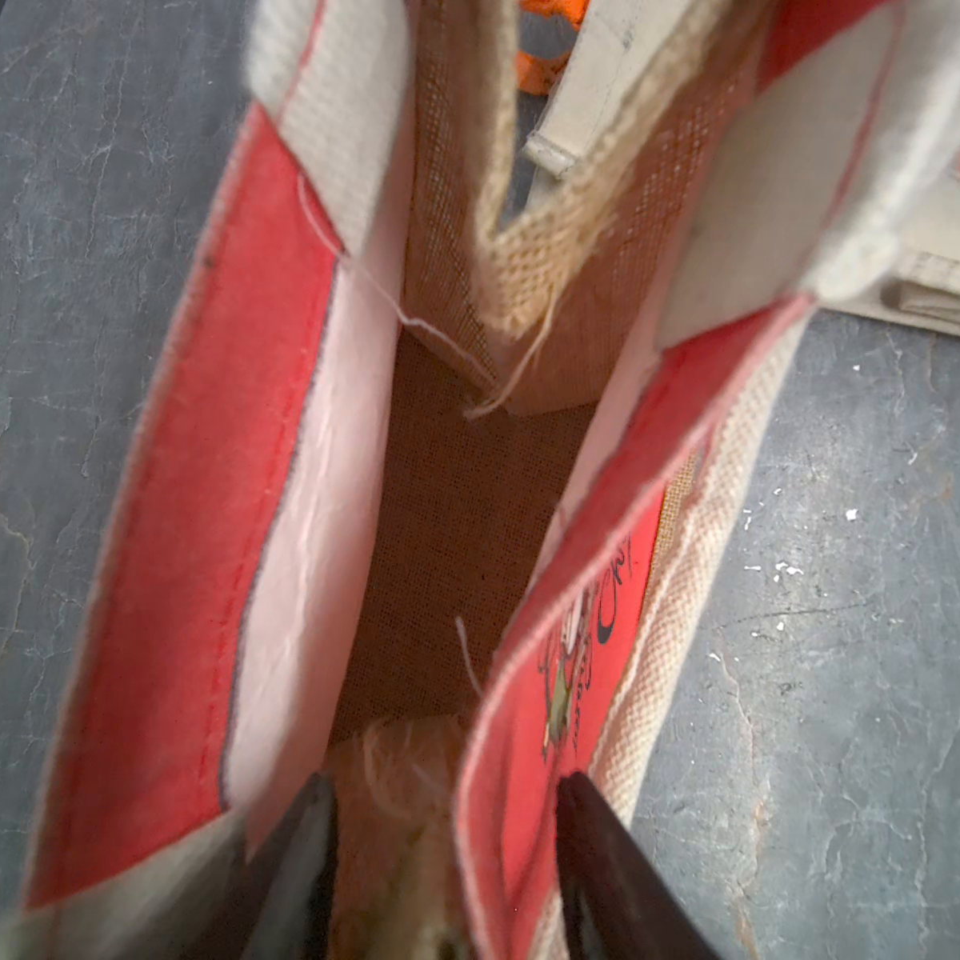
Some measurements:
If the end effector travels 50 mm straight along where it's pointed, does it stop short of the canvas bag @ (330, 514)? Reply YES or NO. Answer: NO
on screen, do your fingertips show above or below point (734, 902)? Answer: above
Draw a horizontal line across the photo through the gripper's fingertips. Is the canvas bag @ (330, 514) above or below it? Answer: above
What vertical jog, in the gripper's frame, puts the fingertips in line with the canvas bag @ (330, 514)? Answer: up: 38 mm
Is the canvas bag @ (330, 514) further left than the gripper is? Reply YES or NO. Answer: YES
